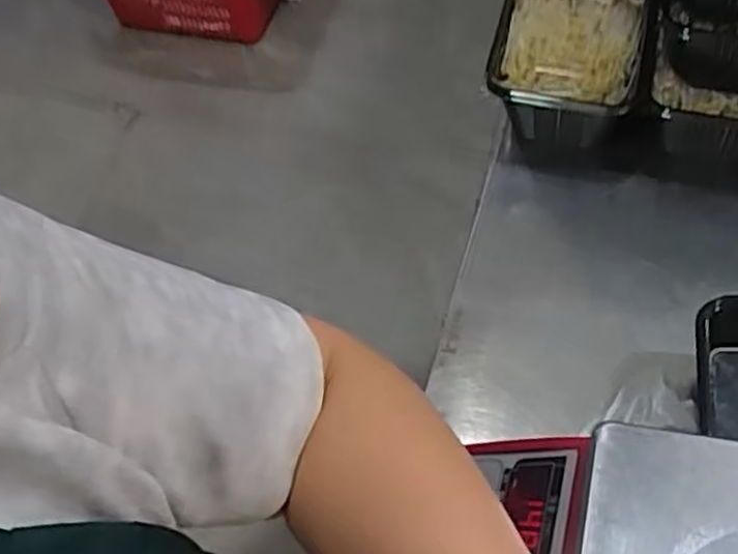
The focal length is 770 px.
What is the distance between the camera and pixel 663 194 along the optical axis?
0.63 m

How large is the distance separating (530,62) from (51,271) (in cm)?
47.5

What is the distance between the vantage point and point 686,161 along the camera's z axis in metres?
0.65

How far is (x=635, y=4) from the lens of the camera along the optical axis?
0.67m

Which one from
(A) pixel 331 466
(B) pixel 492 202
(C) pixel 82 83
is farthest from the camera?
(C) pixel 82 83

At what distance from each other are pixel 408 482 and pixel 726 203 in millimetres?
448

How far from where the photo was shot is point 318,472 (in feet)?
1.03

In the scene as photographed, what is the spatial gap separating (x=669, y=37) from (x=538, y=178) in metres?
0.15

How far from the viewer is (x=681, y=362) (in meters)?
0.53

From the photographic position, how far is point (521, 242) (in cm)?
62.3

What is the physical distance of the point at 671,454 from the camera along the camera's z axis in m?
0.38

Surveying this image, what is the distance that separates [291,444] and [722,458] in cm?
22.1

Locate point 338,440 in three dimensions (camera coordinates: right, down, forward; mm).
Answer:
(-11, 66, 314)

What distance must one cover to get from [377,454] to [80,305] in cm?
11.4

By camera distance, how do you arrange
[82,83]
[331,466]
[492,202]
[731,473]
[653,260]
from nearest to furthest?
[331,466] < [731,473] < [653,260] < [492,202] < [82,83]

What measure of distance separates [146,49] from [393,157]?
2.264 feet

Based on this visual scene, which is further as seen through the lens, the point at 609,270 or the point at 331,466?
the point at 609,270

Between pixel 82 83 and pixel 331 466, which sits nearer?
pixel 331 466

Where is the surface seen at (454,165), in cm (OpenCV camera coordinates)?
(21.8, -25.9, 190.0)

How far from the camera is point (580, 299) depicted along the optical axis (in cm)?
57.8

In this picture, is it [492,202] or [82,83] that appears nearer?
[492,202]

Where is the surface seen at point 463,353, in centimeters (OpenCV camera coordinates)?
(7.0, 5.6, 56.2)

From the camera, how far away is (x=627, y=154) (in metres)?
0.66
